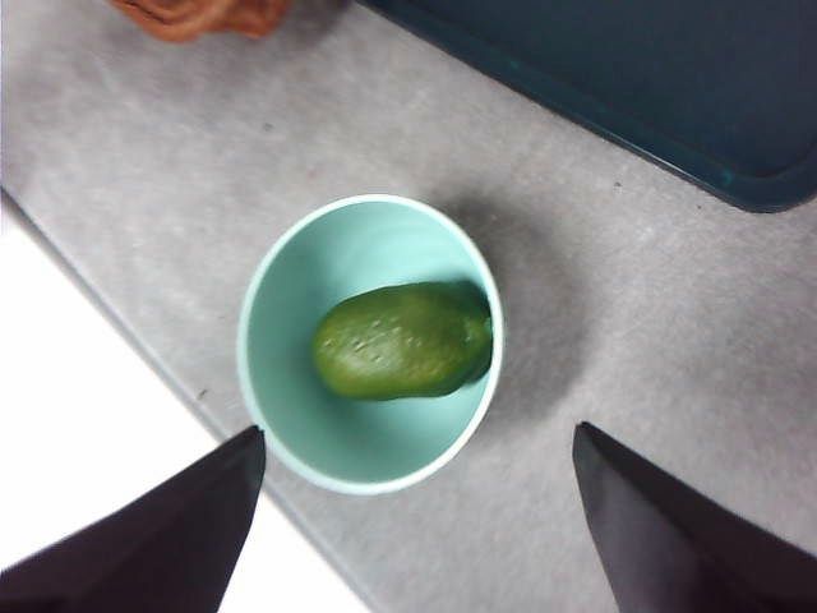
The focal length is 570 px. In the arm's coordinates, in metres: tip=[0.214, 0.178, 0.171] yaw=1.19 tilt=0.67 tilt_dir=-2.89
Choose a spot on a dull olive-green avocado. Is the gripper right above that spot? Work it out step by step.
Dull olive-green avocado: pixel (415, 339)
Going straight down, the gripper lands at: (560, 420)
Error right in the image ~ -0.045 m
Error up in the image ~ 0.032 m
Image right, in the arm's axes = (cos(yaw), sin(yaw)) = (cos(1.19), sin(1.19)) = (0.372, 0.928)
Image up, in the arm's axes = (-sin(yaw), cos(yaw)) = (-0.928, 0.372)
Move = error right * image right + error up * image up = -0.045 * (0.372, 0.928) + 0.032 * (-0.928, 0.372) = (-0.046, -0.030) m
New position = tip + move = (0.214, 0.178) + (-0.046, -0.030) = (0.168, 0.148) m
Length of the move = sqrt((-0.046)**2 + (-0.030)**2) = 0.055 m
Lined up (within 0.02 m)? 0.055 >= 0.02, so no
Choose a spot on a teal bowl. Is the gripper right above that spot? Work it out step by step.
Teal bowl: pixel (361, 243)
Going straight down, the gripper lands at: (560, 420)
Error right in the image ~ -0.084 m
Error up in the image ~ 0.081 m
Image right, in the arm's axes = (cos(yaw), sin(yaw)) = (cos(1.19), sin(1.19)) = (0.372, 0.928)
Image up, in the arm's axes = (-sin(yaw), cos(yaw)) = (-0.928, 0.372)
Move = error right * image right + error up * image up = -0.084 * (0.372, 0.928) + 0.081 * (-0.928, 0.372) = (-0.106, -0.048) m
New position = tip + move = (0.214, 0.178) + (-0.106, -0.048) = (0.108, 0.130) m
Length of the move = sqrt((-0.106)**2 + (-0.048)**2) = 0.116 m
Lined up (within 0.02 m)? 0.116 >= 0.02, so no
